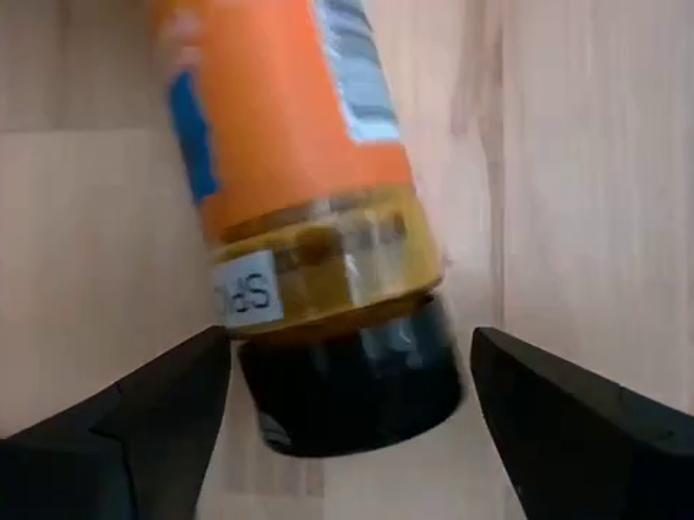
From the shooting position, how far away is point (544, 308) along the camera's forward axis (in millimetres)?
125

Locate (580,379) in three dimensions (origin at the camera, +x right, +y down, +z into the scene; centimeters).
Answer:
(3.8, 2.0, 8.0)

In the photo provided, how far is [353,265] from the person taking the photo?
0.082m

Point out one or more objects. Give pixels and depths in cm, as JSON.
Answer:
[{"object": "black cap", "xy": [349, 383], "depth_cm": 8.3}]

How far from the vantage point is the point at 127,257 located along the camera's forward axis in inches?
4.90

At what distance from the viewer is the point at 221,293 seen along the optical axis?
3.50 inches

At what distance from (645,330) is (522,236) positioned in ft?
0.129

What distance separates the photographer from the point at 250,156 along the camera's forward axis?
0.083 m

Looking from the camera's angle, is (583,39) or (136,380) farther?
(583,39)

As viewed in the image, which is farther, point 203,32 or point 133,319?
point 133,319

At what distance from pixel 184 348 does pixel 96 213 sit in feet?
0.201

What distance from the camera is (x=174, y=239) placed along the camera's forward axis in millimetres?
125

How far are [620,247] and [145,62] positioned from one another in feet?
0.446

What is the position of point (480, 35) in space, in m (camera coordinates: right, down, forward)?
(0.035, -0.059, 0.126)

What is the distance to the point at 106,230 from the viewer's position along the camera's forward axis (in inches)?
4.90

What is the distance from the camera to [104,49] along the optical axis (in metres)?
0.125
